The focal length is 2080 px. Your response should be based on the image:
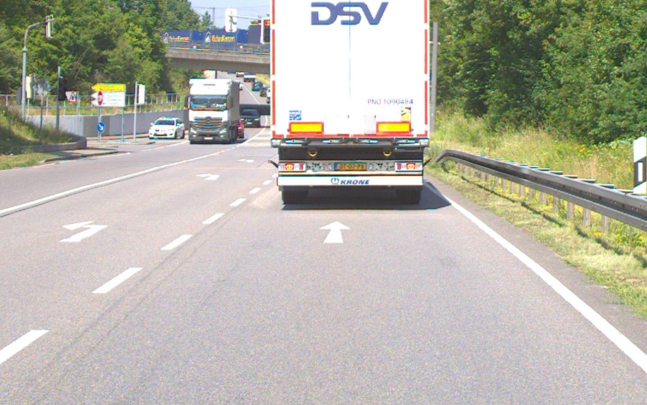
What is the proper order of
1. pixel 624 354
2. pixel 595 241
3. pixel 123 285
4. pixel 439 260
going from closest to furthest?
pixel 624 354
pixel 123 285
pixel 439 260
pixel 595 241

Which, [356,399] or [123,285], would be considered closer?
[356,399]

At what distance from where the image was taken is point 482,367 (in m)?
12.7

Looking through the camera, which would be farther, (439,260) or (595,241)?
(595,241)

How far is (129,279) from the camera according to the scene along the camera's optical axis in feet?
62.3

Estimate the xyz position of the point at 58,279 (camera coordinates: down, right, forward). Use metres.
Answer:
(0.69, -2.40, 18.98)

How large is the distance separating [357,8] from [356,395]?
21860 mm

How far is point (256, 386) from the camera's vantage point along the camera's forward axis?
11799 mm

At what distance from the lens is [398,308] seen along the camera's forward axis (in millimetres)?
16332

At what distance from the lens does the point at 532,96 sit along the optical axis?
7866 cm

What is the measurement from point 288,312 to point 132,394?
4708 mm

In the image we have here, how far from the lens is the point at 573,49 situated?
6906cm

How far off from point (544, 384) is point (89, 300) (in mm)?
5946

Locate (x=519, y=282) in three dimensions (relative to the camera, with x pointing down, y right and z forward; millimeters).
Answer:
(716, 1779, 18852)

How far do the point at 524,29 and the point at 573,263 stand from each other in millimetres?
55744

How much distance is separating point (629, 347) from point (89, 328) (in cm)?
380

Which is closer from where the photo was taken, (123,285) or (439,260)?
(123,285)

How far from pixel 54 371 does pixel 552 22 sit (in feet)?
190

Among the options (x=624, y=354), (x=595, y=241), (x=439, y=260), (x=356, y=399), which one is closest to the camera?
(x=356, y=399)

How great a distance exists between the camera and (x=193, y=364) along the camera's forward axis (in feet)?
41.9

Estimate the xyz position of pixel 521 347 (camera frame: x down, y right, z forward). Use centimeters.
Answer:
(94, 130, 1364)

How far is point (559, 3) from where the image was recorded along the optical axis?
73.5 metres

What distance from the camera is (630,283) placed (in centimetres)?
1836
